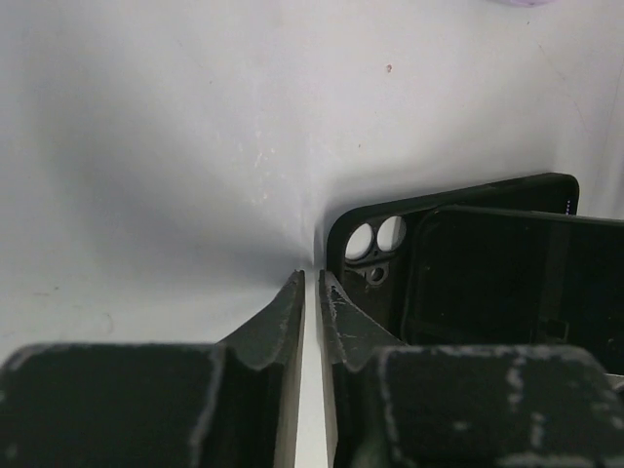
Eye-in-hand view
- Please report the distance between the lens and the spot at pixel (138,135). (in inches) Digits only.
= 4.3
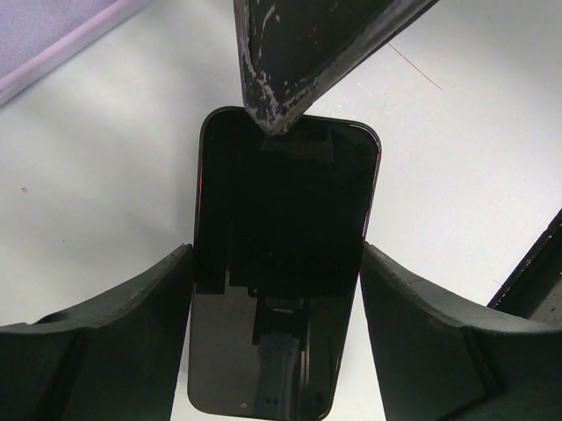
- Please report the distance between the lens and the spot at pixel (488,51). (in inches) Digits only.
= 6.5
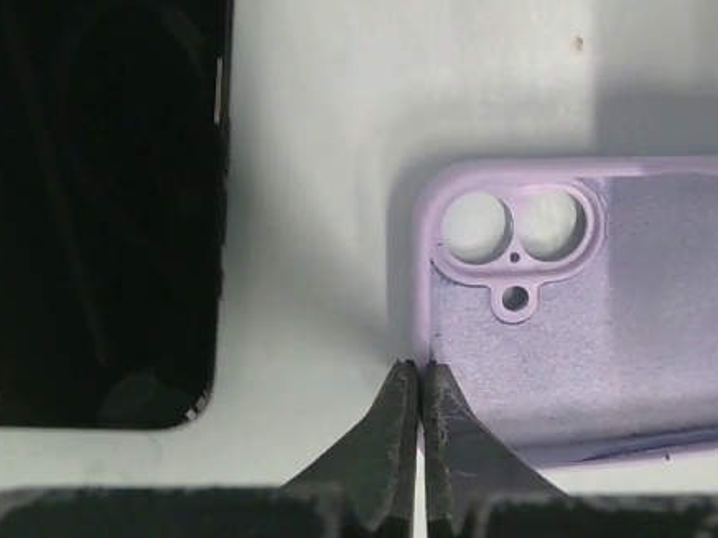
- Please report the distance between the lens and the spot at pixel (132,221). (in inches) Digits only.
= 5.2
